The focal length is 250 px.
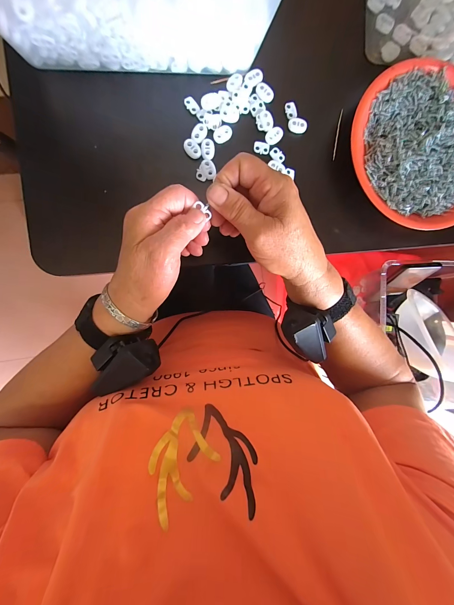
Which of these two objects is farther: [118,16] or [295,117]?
[295,117]

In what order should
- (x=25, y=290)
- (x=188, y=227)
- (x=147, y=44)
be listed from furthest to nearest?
1. (x=25, y=290)
2. (x=147, y=44)
3. (x=188, y=227)

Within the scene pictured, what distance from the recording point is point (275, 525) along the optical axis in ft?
0.48

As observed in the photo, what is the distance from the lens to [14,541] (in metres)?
0.14

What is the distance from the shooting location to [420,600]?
118 millimetres

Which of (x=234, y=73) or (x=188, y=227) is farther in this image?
(x=234, y=73)

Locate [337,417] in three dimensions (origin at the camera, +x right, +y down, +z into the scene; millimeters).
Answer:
(85, 89, 189)

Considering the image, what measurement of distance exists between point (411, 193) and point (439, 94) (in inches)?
4.53

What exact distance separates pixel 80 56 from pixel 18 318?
1145 mm

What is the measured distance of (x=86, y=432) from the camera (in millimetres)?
192

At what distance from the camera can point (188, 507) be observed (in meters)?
0.16

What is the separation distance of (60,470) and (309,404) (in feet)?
0.62

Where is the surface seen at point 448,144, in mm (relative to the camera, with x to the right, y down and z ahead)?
(270, -192, 303)

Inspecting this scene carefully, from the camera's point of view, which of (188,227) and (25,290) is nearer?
(188,227)

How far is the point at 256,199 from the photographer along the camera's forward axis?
0.698 feet

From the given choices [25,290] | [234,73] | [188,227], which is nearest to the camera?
[188,227]

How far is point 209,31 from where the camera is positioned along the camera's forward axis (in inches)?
9.89

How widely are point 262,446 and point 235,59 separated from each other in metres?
0.39

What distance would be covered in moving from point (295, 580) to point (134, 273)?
0.21 meters

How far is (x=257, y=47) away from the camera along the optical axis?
0.27 meters

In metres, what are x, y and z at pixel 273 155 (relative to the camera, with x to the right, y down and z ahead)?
(0.057, -0.179, 0.302)

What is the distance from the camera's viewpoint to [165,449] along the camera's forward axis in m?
0.18

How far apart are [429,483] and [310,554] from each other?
0.320ft
